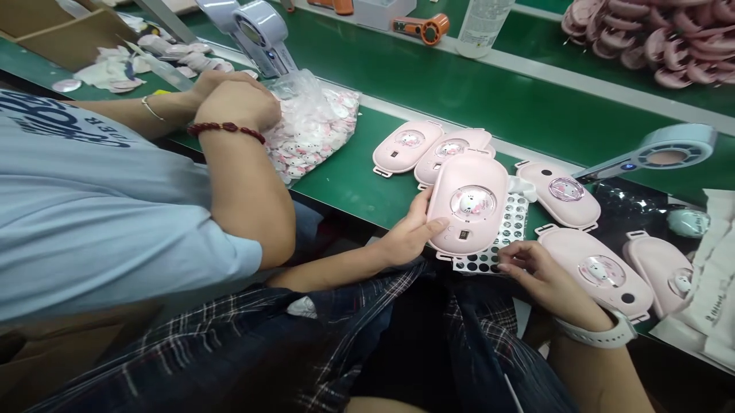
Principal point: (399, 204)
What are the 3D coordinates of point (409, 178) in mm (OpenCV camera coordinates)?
(20, -67, 352)

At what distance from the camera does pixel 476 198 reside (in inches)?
8.52

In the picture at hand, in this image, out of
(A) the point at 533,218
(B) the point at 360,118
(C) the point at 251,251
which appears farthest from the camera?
(B) the point at 360,118

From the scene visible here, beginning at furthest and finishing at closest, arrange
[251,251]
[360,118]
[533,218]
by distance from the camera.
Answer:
[360,118], [533,218], [251,251]

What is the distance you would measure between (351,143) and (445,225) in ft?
1.008

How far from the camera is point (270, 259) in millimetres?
221

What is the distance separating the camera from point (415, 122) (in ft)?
1.237

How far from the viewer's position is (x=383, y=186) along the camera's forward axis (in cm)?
34.6

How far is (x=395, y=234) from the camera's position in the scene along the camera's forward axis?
207 mm

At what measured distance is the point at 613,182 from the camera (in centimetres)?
36.3

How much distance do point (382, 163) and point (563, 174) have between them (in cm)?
34.5

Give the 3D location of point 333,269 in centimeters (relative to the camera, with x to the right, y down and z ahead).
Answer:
(-8.4, 10.8, 22.8)

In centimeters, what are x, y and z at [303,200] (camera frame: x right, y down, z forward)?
(-24.8, -1.5, 46.3)

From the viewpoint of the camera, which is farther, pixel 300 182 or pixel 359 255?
pixel 300 182

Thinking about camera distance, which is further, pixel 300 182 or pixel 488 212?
pixel 300 182

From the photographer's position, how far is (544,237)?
0.313 metres

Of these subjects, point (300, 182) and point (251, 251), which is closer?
point (251, 251)

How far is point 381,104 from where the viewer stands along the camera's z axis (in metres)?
0.412

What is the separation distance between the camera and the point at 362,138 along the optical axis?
1.249 feet

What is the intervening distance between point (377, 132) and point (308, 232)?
38.8 cm

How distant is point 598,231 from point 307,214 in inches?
24.41

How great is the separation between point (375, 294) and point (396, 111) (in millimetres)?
457

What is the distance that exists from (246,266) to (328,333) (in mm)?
125
